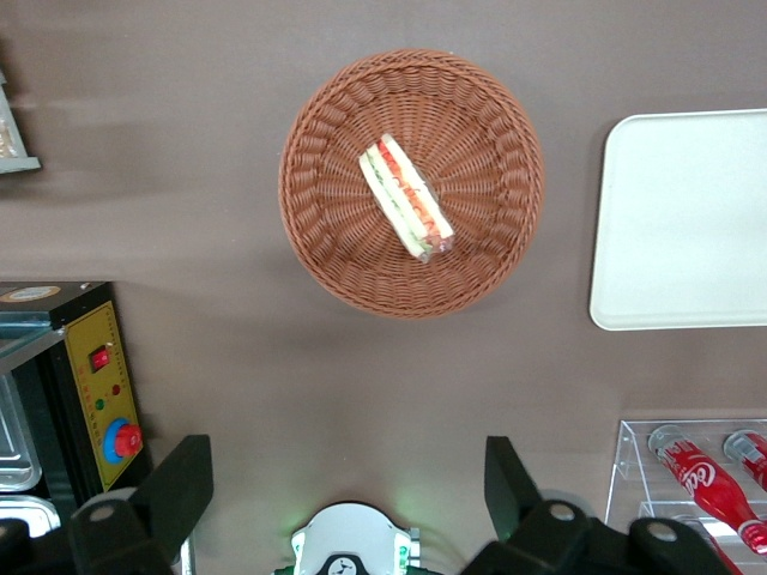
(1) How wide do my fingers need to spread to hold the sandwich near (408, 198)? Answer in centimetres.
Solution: 4.9 centimetres
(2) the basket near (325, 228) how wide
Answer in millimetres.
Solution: 290 millimetres
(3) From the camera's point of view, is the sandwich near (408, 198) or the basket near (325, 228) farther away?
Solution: the basket
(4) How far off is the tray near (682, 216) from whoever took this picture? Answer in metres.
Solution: 0.565 metres
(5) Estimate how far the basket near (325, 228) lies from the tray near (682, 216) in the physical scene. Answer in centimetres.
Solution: 43.7 centimetres
